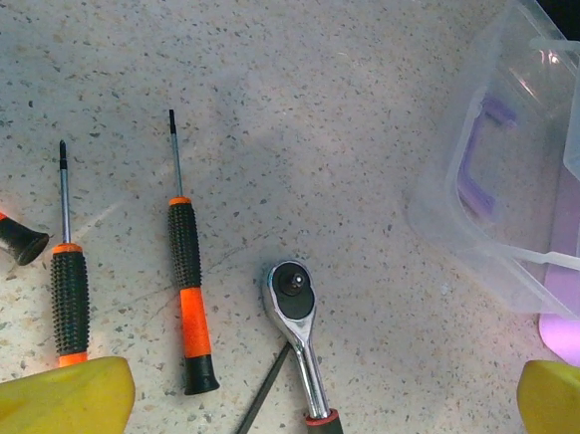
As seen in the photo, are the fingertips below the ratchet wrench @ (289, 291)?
Yes.
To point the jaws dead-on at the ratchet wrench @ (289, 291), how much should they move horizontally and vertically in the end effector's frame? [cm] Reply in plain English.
Move the gripper 1.9 cm to the left and 4.5 cm down.
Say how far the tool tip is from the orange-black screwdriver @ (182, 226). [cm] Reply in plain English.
Around 12.5 cm, I'd say.
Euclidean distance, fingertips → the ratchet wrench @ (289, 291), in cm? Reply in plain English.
Around 11.4 cm, I'd say.
